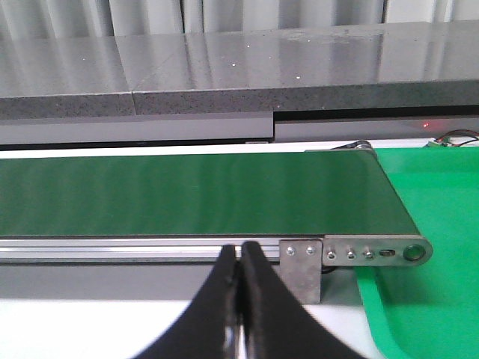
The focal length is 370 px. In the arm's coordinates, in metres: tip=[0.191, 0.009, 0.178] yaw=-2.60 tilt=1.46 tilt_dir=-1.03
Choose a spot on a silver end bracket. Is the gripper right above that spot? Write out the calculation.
Silver end bracket: pixel (373, 253)
Spot straight below the gripper: below the picture
Offset right in the picture ≈ 0.097 m
Offset up in the picture ≈ 0.136 m
Picture right, in the arm's axes = (cos(yaw), sin(yaw)) = (cos(-2.60), sin(-2.60)) = (-0.857, -0.516)
Picture up, in the arm's axes = (-sin(yaw), cos(yaw)) = (0.516, -0.857)
Move = offset right × picture right + offset up × picture up = 0.097 × (-0.857, -0.516) + 0.136 × (0.516, -0.857) = (-0.013, -0.167) m
Target = tip + move = (0.191, 0.009) + (-0.013, -0.167) = (0.178, -0.158) m
Distance to move = √((-0.013)² + (-0.167)²) = 0.168 m
Lined up (within 0.02 m)? 0.168 ≥ 0.02, so no
